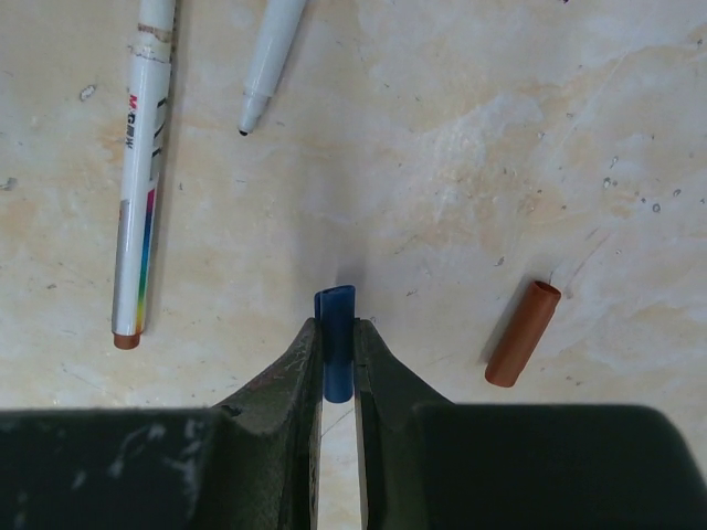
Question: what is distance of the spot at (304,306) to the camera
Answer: 16.1 centimeters

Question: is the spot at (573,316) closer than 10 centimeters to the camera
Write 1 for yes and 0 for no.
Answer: 0

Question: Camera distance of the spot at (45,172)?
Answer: 13.8 centimeters

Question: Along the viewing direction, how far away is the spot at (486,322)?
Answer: 16.5 centimeters

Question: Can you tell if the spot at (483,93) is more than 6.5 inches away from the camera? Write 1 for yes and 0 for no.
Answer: 0

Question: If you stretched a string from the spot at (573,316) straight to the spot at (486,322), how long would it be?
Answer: 3.3 centimeters

